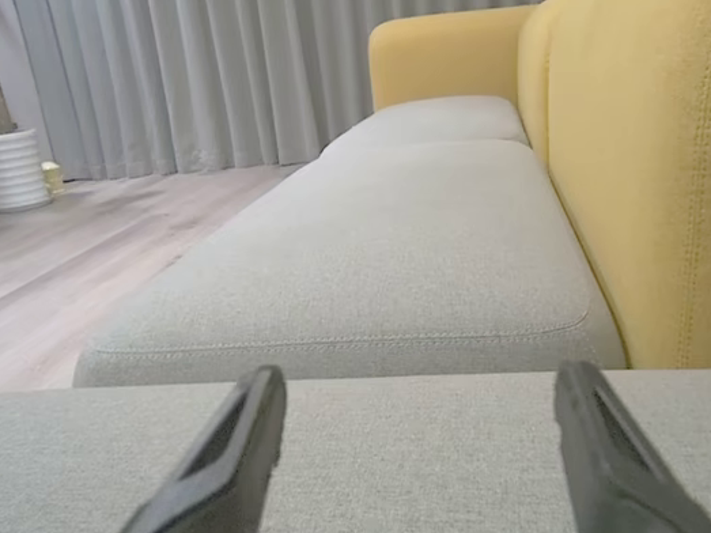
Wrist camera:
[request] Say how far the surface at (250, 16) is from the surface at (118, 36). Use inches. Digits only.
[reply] 29.5
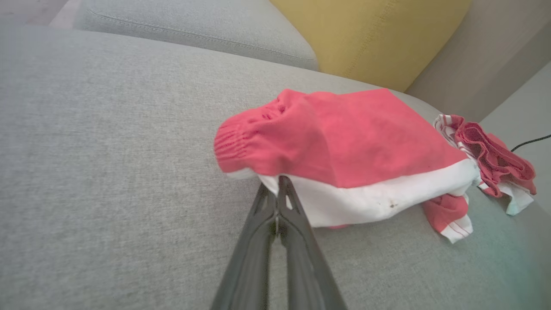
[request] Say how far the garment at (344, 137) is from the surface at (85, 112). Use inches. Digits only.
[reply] 7.4
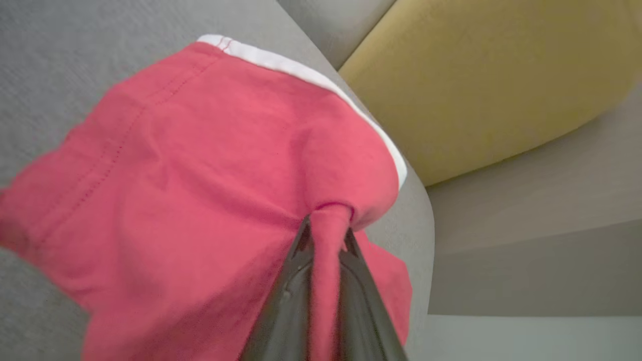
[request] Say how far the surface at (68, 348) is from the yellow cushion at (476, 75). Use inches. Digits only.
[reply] 19.1
